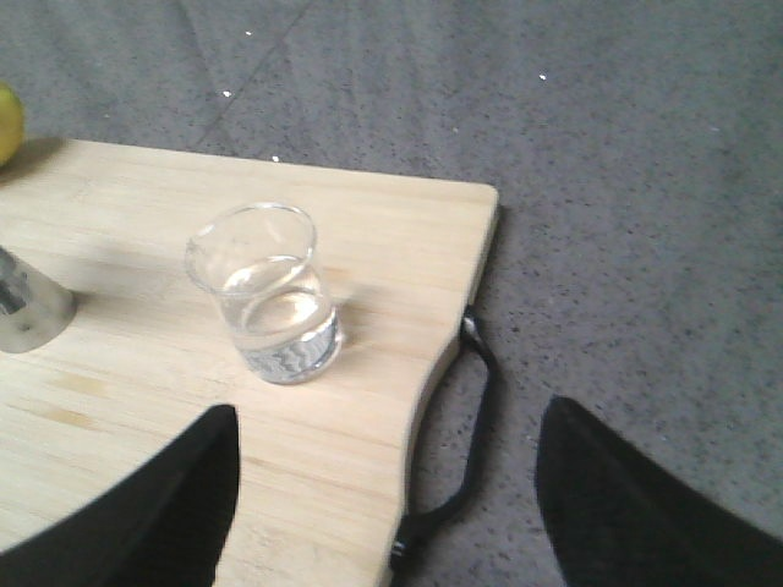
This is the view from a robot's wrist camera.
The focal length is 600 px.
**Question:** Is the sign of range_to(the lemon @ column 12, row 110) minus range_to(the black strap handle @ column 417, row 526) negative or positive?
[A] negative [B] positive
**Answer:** [B] positive

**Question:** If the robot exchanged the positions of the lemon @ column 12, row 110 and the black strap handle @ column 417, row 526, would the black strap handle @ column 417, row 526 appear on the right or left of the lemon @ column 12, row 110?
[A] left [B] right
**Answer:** [A] left

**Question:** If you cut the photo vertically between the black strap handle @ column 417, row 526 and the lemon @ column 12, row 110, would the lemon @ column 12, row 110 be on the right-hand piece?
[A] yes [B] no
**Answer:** [B] no

